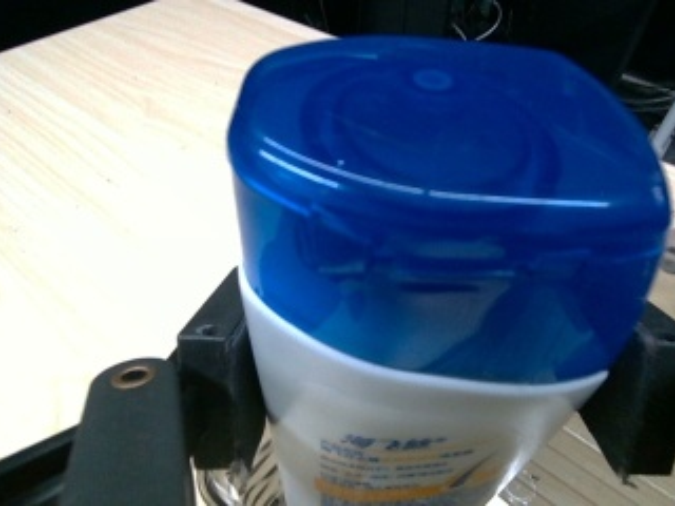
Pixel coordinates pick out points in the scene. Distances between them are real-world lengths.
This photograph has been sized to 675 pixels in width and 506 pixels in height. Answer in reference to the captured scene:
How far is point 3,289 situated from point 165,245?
0.083 meters

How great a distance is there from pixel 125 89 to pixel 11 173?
0.112 meters

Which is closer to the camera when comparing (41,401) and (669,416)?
(669,416)

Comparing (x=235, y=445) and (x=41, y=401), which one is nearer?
(x=235, y=445)

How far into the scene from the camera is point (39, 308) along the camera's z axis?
0.802ft

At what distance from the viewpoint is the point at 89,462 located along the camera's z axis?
0.053 meters

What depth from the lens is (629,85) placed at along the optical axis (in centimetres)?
140.6

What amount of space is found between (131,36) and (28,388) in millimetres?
349

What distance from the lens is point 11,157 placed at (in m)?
0.327

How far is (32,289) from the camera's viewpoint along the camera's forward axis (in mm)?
252

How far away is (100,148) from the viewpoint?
33.1 cm

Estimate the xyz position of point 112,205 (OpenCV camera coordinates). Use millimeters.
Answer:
(-138, -29, 293)

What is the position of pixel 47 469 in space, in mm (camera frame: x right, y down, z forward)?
(-39, 29, 65)

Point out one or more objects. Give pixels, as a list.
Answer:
- translucent blue cap (446, 199)
- white bottle (399, 420)

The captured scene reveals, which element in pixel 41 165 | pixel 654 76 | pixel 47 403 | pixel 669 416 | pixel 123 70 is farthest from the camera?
pixel 654 76

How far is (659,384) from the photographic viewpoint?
0.067 m

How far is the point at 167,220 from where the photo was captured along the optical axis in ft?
0.931

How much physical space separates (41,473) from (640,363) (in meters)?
0.088
